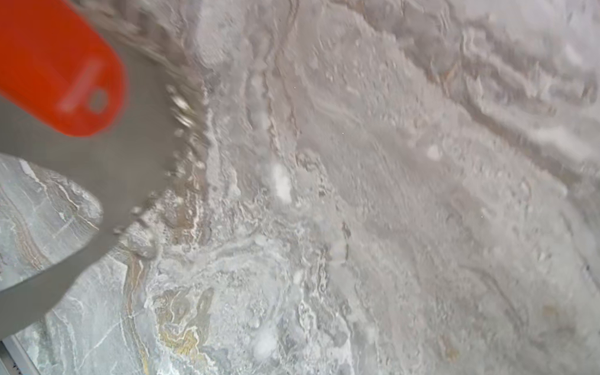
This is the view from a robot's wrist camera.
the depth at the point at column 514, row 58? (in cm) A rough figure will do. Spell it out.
Thirty centimetres
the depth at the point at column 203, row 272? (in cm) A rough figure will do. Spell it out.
Thirty centimetres
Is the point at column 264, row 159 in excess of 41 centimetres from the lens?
No
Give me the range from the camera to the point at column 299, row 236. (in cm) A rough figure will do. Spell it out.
Twenty-nine centimetres
